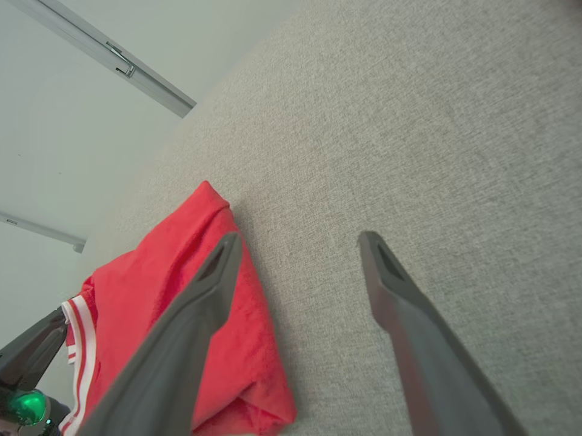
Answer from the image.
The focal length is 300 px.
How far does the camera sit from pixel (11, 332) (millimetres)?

Estimated at 1028 mm.

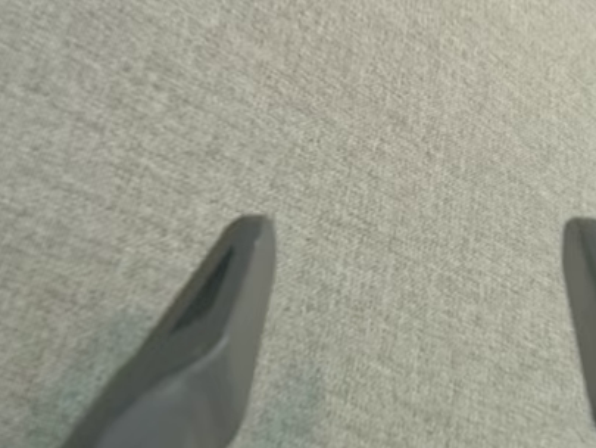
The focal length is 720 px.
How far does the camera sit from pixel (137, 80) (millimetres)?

Estimated at 141 mm.

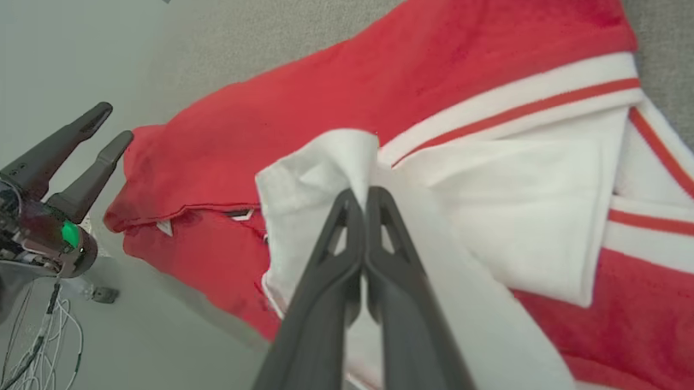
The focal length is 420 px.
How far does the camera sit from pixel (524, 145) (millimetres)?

Estimated at 138 mm.

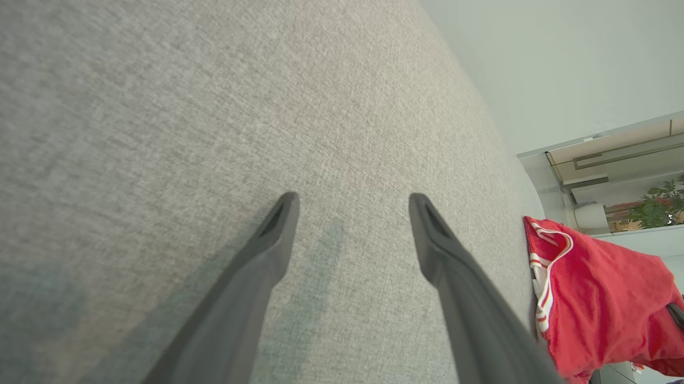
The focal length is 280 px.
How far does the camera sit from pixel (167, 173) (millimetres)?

Estimated at 82 mm.

